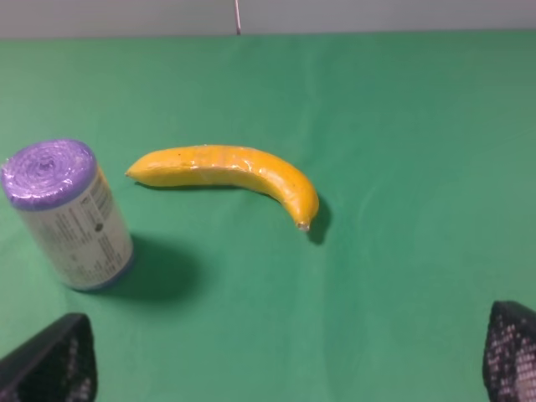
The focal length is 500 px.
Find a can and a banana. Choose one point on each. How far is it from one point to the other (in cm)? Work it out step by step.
Can: pixel (68, 213), depth ≈ 33.9 cm
Banana: pixel (230, 172), depth ≈ 45.5 cm
Difference in the image plane ≈ 10.6 cm
Depth difference = 45.5 − 33.9 = 11.6 cm
Total distance = √(difference in the image plane² + depth difference²) = √(10.6² + 11.6²) = 15.7 cm
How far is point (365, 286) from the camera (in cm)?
40.3
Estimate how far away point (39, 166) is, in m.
0.344
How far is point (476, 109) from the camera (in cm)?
54.3
